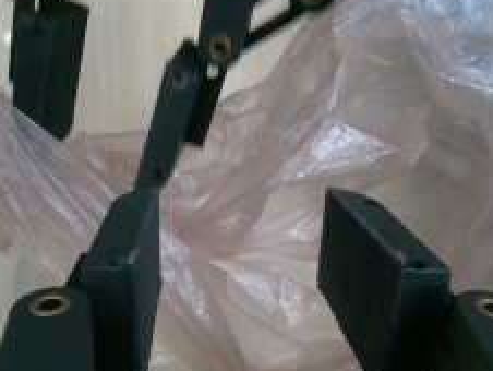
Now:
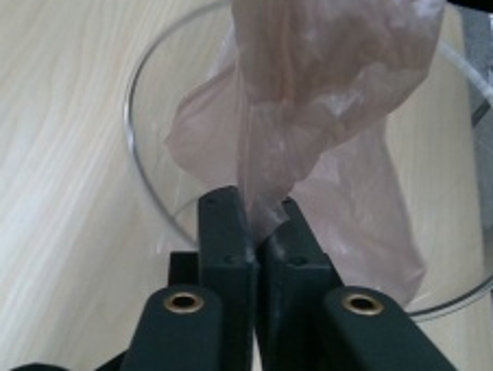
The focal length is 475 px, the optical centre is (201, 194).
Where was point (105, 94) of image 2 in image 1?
out of view
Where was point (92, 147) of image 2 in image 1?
out of view
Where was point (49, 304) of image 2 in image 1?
out of view
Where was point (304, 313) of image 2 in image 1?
on the gripper
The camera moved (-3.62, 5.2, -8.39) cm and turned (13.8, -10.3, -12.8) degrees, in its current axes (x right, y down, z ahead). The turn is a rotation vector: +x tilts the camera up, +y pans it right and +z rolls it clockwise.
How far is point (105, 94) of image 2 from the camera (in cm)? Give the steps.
Match in image 1: out of view, so can't triangulate
Depth ≈ 40.0 cm
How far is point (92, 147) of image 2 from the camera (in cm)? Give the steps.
Match in image 1: out of view, so can't triangulate
Depth ≈ 36.8 cm
